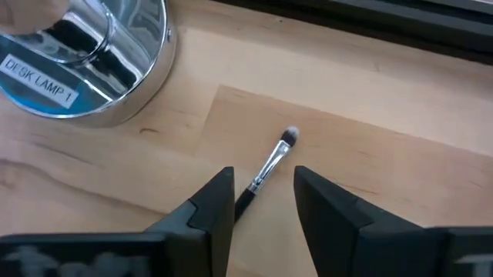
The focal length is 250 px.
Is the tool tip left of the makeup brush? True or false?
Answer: True.
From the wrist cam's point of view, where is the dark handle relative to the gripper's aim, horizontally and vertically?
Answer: 0.9 cm left and 1.1 cm down should do it.
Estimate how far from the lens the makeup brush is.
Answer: The depth is 12.2 cm.
